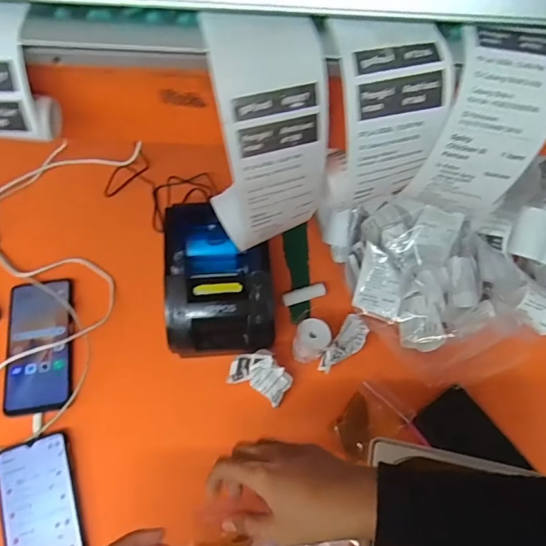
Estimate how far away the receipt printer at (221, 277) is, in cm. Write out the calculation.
Opposite edges: (209, 202), (209, 355)
Real size across the line of sight ≈ 18.7 cm
Apparent size = 355 - 202 = 153 px
Focal length ≈ 470 px
Distance from the camera = focal length × real size / apparent size = 470 × 18.7 / 153 = 57.4 cm
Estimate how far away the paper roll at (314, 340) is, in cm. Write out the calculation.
Opposite edges: (311, 317), (311, 361)
Real size across the line of sight ≈ 5.3 cm
Apparent size = 361 - 317 = 44 px
Distance from the camera = focal length × real size / apparent size = 470 × 5.3 / 44 = 56.6 cm
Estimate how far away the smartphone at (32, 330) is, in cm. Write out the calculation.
Opposite edges: (32, 284), (30, 414)
Real size across the line of sight ≈ 15.9 cm
Apparent size = √((32 - 30)² + (414 - 284)²) = 130 px
Distance from the camera = focal length × real size / apparent size = 470 × 15.9 / 130 = 57.5 cm
